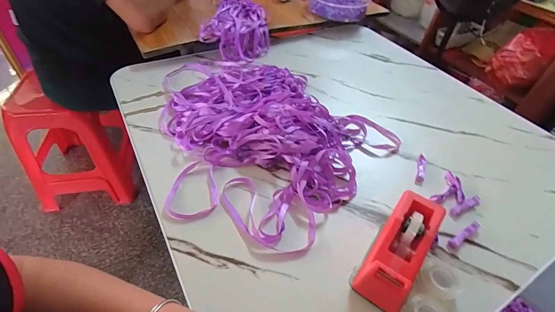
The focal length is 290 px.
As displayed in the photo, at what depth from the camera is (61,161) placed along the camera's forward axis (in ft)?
4.950

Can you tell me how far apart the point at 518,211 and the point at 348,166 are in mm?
295

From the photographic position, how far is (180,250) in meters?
0.408

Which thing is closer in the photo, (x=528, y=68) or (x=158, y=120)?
(x=158, y=120)

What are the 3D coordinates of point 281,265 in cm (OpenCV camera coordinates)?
(0.6, 15.0, 40.1)

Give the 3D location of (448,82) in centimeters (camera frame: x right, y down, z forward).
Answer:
(45.8, -19.7, 78.9)

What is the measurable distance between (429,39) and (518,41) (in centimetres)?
44.4

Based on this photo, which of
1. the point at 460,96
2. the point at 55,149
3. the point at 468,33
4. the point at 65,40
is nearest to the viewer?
the point at 460,96

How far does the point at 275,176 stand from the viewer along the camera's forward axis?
51.3 cm

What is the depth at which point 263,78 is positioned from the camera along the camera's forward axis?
0.684 meters

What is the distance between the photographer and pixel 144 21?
810mm

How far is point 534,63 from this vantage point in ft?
4.232

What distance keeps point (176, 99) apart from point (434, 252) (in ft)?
1.792

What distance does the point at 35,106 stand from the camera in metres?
1.017

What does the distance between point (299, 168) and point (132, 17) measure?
2.155 feet

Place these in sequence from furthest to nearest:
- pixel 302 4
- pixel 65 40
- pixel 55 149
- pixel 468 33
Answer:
pixel 468 33 → pixel 55 149 → pixel 302 4 → pixel 65 40

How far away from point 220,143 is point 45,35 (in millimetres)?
813

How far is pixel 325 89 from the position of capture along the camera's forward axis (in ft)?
2.336

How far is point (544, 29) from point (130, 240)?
196.1cm

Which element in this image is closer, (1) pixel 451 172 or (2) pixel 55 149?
(1) pixel 451 172

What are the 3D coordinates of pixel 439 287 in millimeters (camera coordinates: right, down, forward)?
(209, 170, 380)

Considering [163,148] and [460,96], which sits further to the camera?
[460,96]

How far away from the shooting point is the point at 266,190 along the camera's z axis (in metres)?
0.490
